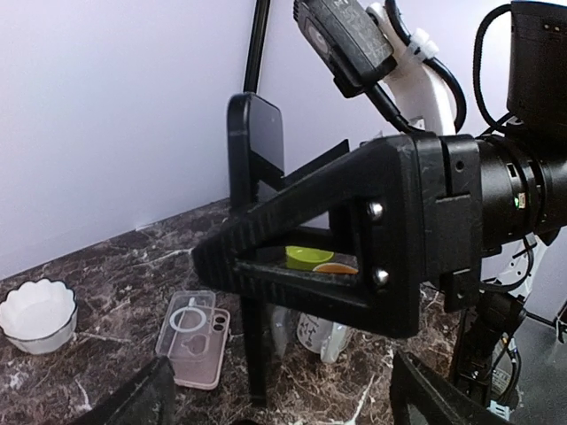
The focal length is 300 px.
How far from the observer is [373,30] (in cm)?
10.7

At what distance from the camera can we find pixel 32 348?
11.73 inches

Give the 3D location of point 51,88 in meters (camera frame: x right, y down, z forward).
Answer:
(-0.408, -0.227, 0.417)

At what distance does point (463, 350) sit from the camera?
43.0 centimetres

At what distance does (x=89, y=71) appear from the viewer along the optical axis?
466 millimetres

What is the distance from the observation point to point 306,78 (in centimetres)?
75.3

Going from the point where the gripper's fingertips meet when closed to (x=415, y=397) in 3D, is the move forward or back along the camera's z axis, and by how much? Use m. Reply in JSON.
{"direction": "back", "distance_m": 0.022}

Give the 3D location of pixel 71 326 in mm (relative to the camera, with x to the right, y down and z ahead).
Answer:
(-294, 162, 348)

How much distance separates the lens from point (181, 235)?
68.2cm

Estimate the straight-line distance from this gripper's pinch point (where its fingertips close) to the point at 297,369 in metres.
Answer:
0.348

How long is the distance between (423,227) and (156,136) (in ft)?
2.260

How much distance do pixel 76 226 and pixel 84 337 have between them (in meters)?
0.286

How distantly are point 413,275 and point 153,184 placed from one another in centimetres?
71.4

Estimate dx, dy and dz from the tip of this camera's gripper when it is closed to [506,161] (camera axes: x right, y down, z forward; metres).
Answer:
(0.101, -0.078, 0.016)

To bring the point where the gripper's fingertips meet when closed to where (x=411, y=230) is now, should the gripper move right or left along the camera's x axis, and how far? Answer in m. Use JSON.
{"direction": "right", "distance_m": 0.037}

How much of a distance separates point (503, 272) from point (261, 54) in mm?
808

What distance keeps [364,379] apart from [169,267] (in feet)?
1.336

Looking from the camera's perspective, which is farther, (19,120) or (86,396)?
(19,120)

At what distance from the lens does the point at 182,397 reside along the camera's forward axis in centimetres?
32.5

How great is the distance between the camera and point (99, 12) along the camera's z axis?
42.6cm

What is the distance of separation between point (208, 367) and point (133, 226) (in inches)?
17.77

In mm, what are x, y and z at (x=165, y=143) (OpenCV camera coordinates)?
(-268, -169, 691)

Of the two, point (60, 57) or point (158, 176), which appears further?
point (158, 176)

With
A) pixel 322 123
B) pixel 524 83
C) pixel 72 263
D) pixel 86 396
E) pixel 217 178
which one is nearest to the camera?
pixel 524 83

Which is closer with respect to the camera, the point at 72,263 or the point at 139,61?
the point at 72,263

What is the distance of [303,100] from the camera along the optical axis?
77.9 cm

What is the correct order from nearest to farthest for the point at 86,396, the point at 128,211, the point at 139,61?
1. the point at 86,396
2. the point at 139,61
3. the point at 128,211
